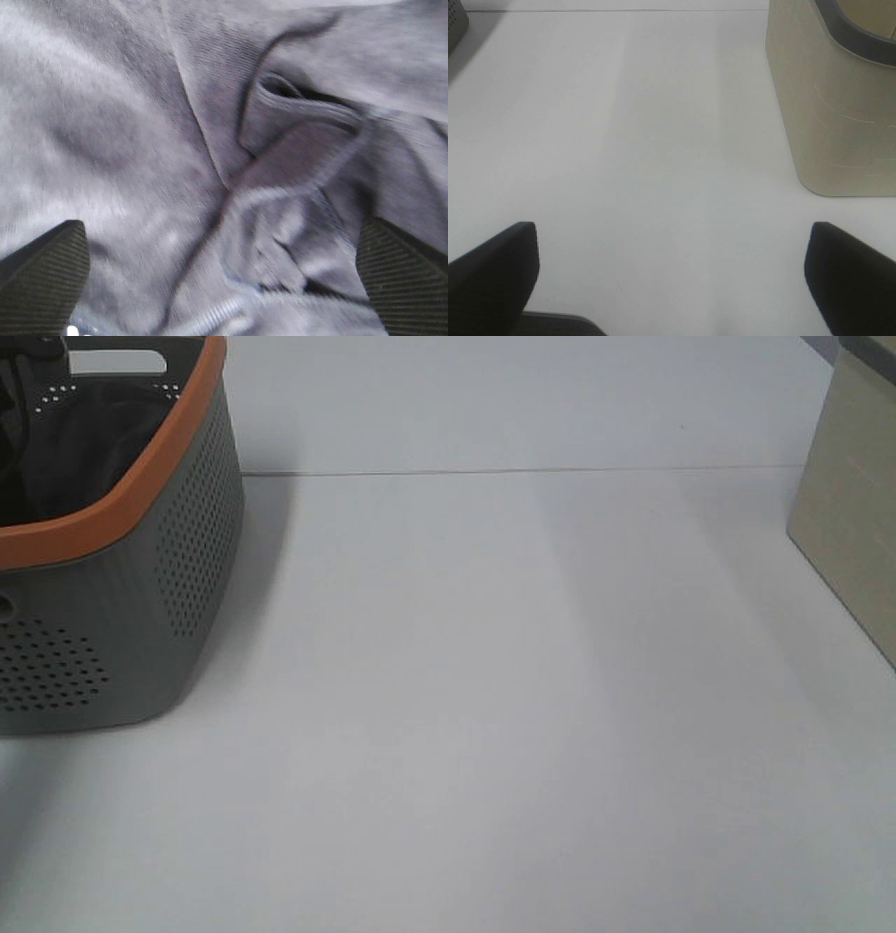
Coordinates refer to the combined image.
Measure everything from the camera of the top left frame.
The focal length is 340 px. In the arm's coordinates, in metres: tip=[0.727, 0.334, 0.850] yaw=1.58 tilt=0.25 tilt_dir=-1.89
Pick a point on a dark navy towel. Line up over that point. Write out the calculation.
Dark navy towel: at (176, 140)
Spot straight below the gripper: (251, 175)
Gap right in the picture ≈ -0.042 m
Gap up in the picture ≈ 0.017 m
Picture right, in the arm's axes = (cos(yaw), sin(yaw)) = (cos(1.58), sin(1.58)) = (-0.009, 1.000)
Picture up, in the arm's axes = (-sin(yaw), cos(yaw)) = (-1.000, -0.009)
Move = gap right · picture right + gap up · picture up = -0.042 · (-0.009, 1.000) + 0.017 · (-1.000, -0.009) = (-0.017, -0.042) m
Goal = tip + move = (0.727, 0.334) + (-0.017, -0.042) = (0.710, 0.292) m
Distance to move = √((-0.017)² + (-0.042)²) = 0.045 m
Lined up to begin with (within 0.02 m)? 0.045 ≥ 0.02, so no
